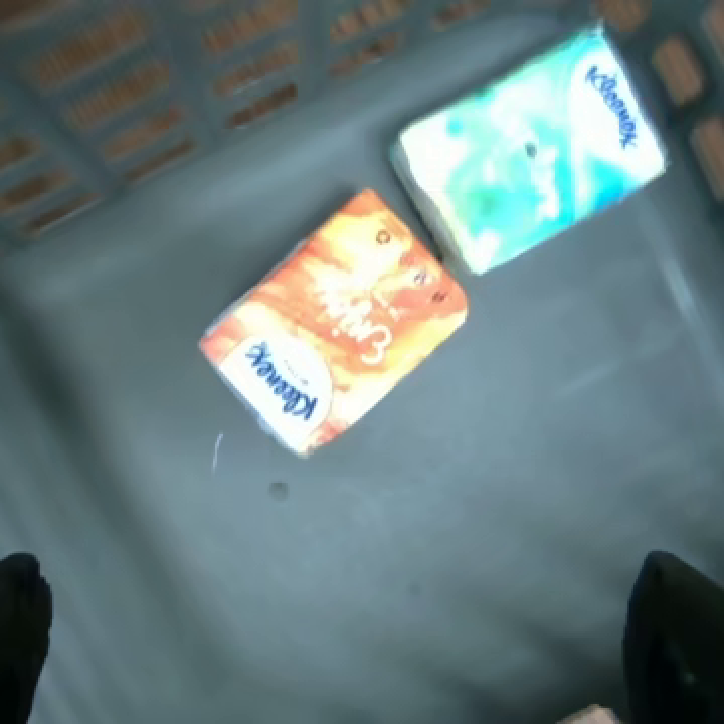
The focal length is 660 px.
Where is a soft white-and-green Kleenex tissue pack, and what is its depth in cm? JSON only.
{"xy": [531, 153], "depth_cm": 20.3}
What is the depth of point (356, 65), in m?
0.21
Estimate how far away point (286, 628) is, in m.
0.24
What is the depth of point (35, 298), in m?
0.23
